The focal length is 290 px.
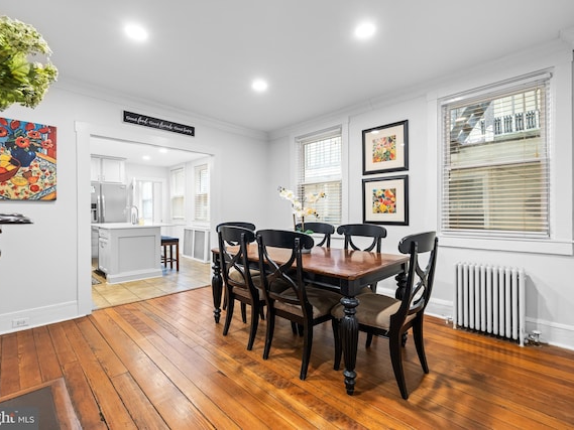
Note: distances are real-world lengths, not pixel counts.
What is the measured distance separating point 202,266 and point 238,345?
3623mm

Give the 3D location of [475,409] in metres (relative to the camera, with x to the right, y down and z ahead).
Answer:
(1.10, 1.14, 1.70)

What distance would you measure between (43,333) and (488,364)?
388cm

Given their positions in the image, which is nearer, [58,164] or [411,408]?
[411,408]

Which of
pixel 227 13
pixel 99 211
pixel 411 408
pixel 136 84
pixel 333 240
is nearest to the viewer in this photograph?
pixel 411 408

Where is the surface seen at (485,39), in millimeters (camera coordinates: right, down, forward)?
(1684, -1485, 2458)

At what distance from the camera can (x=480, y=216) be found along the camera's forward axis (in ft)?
9.73

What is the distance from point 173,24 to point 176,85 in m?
1.13

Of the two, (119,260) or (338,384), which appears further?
(119,260)

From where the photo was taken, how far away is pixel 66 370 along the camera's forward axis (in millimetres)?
2153

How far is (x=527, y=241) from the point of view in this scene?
104 inches

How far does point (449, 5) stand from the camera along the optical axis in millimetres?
2051

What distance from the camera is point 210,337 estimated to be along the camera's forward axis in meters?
2.68

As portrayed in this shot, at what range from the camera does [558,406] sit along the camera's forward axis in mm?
1714

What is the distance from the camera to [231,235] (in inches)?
95.5

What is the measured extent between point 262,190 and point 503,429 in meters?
4.39

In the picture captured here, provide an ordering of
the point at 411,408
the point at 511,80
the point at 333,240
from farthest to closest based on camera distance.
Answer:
the point at 333,240 > the point at 511,80 > the point at 411,408

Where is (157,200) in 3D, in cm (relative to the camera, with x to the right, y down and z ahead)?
(-387, -42, 887)

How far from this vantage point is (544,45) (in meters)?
2.51

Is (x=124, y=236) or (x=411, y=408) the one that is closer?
(x=411, y=408)

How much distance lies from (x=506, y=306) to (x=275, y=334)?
6.87ft

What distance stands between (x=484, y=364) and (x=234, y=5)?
3.21 meters

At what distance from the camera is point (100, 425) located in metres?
1.60
